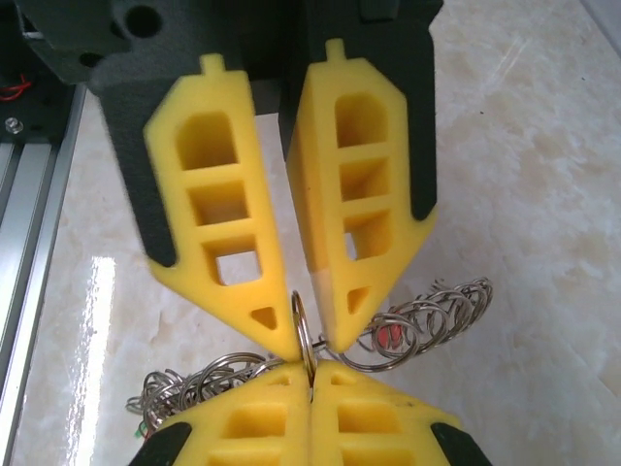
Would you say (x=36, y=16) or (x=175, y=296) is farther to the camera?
(x=175, y=296)

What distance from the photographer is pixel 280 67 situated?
4.20 inches

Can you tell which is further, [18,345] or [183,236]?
[18,345]

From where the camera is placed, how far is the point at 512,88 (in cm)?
48.3

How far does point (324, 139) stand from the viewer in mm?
75

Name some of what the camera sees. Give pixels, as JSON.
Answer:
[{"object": "red tag", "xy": [390, 335]}, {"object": "keyring", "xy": [437, 311]}]

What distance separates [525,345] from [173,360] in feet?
0.94

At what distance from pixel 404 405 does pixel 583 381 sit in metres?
0.34

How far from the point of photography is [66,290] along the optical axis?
0.935ft

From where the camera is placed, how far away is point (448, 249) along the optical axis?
355 millimetres

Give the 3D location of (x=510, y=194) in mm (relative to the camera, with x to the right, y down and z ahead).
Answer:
(210, -45, 399)

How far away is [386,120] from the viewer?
7.7 centimetres

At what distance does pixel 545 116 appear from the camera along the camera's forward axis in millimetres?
467

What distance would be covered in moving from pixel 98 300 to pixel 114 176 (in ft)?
0.38

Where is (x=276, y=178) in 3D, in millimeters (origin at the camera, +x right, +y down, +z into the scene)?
(-33, -56, 362)

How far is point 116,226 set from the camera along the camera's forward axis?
315 millimetres

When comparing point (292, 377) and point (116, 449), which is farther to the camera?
point (116, 449)
